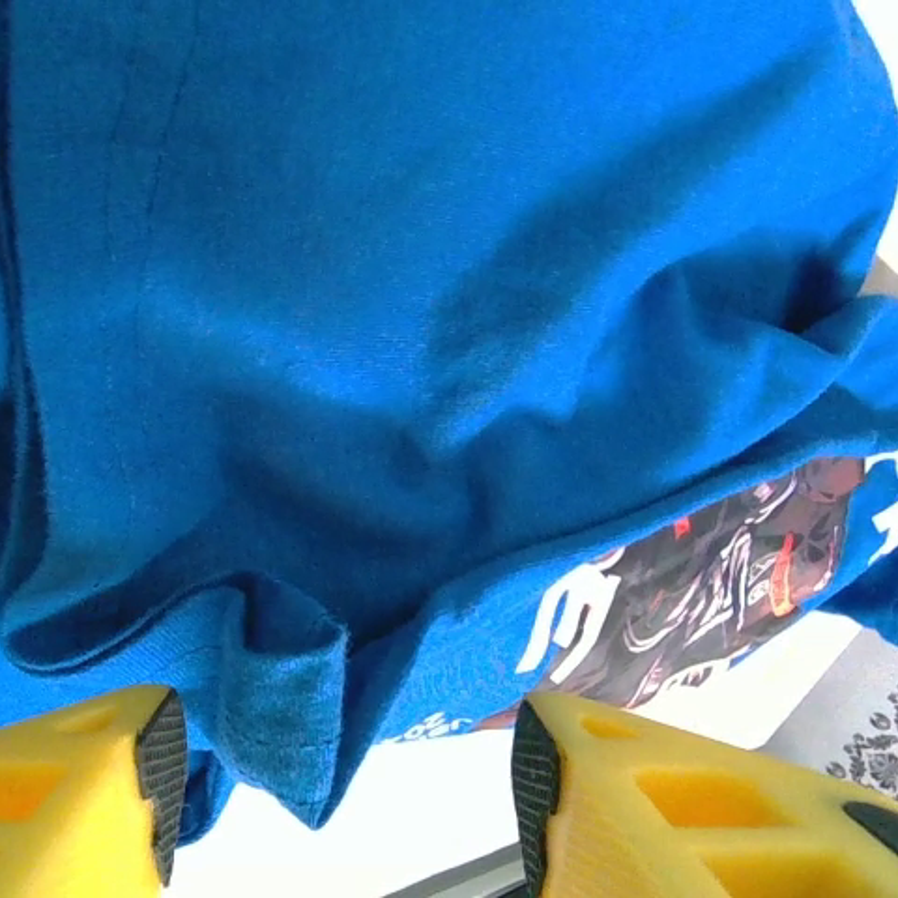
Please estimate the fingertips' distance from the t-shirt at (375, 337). Around 2.4 inches.
